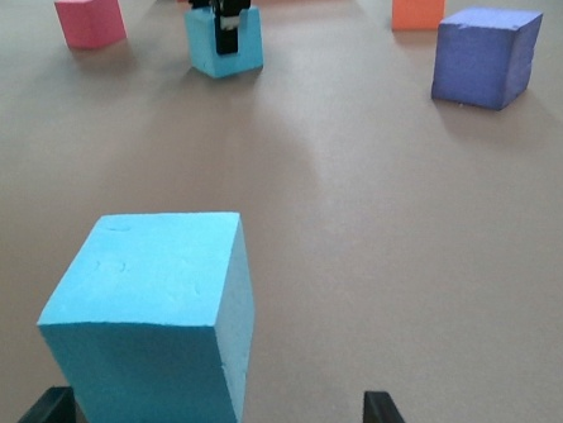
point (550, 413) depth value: 18.1cm
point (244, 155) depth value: 36.8cm
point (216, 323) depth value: 15.0cm
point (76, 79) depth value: 55.4cm
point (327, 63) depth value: 52.6cm
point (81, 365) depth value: 16.1cm
